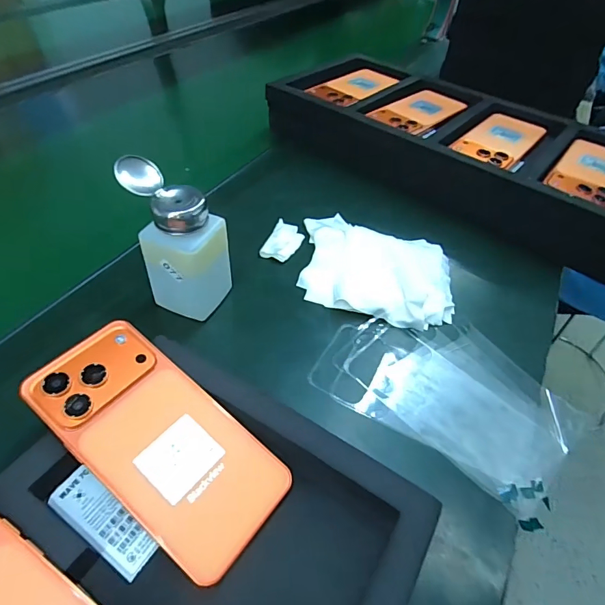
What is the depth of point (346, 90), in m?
0.610
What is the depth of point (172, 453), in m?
0.247
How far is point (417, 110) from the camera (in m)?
0.569
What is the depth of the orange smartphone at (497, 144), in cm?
52.9
